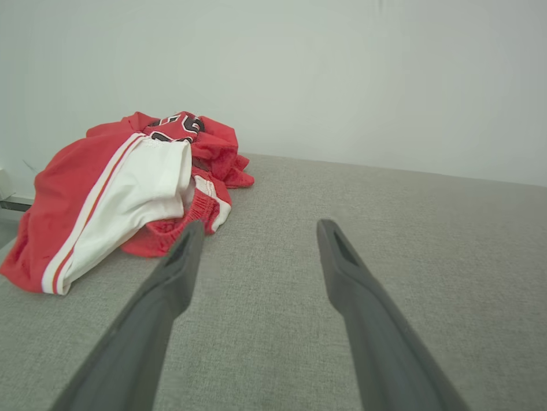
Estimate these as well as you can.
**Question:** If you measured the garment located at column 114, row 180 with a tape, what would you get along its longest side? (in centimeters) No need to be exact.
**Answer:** 19 centimeters

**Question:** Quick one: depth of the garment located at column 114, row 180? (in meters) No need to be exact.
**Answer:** 0.25 meters

